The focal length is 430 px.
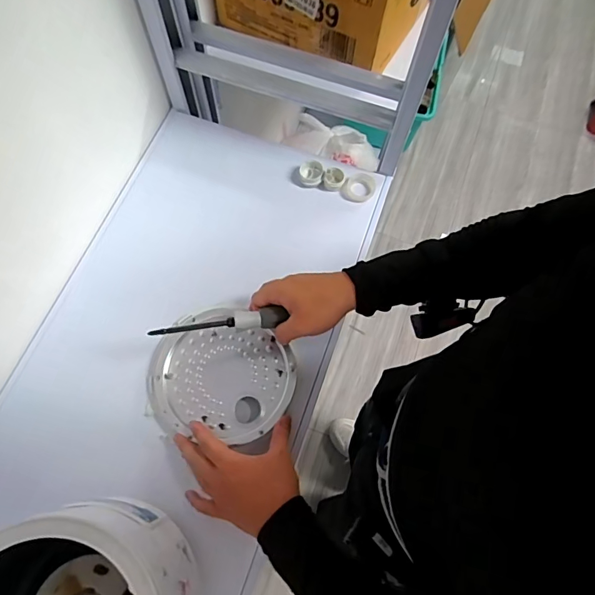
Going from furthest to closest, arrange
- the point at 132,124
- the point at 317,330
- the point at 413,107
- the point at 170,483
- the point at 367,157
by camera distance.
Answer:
the point at 367,157, the point at 132,124, the point at 413,107, the point at 170,483, the point at 317,330

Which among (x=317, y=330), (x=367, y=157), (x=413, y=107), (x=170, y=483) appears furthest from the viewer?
(x=367, y=157)

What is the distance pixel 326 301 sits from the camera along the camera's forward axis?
0.48 meters

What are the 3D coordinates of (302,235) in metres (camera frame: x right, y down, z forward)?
(0.008, -0.106, 0.738)

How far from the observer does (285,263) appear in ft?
2.48

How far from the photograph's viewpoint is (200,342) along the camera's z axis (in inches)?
23.28

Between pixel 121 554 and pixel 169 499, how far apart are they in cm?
17.6

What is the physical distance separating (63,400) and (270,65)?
57.3cm

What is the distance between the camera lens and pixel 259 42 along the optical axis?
67.5 cm

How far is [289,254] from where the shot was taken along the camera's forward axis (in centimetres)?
75.1

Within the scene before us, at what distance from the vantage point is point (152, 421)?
57.0 cm

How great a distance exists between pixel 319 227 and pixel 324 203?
42mm

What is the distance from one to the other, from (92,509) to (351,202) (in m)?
0.54

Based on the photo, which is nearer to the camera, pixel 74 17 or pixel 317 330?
pixel 317 330

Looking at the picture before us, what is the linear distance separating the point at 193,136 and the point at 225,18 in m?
0.25

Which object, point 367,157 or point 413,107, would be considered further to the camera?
point 367,157

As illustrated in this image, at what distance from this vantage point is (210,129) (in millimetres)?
746

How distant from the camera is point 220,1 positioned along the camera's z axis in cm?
77.4

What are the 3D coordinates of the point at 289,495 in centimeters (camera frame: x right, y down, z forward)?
(-0.8, 21.4, 45.9)

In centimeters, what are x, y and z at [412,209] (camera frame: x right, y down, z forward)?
(50.3, -38.8, 187.3)

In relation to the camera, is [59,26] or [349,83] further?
[349,83]

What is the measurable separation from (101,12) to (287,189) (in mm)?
344

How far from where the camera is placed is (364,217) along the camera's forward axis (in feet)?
2.31
